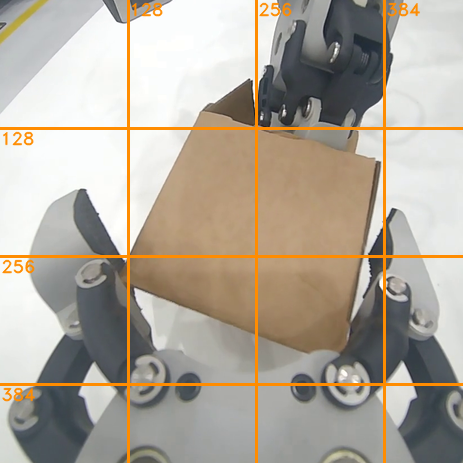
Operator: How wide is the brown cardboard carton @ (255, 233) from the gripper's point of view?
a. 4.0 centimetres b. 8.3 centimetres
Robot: b
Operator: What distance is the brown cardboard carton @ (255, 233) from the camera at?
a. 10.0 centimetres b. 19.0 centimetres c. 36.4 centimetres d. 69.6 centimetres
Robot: a
